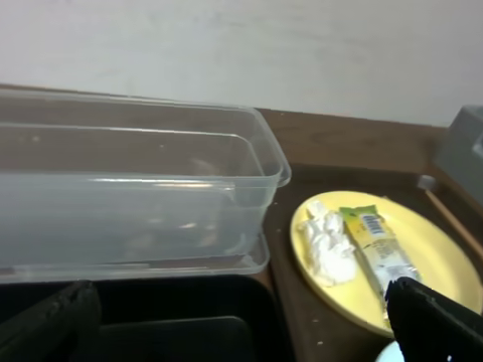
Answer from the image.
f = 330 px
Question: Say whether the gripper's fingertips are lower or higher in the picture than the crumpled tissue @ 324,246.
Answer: lower

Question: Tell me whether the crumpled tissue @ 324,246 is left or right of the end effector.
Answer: right

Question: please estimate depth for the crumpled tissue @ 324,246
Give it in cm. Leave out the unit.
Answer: 30.4

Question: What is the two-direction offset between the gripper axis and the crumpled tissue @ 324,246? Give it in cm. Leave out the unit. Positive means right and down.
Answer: 7.8, 11.6

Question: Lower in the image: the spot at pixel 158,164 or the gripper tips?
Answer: the gripper tips

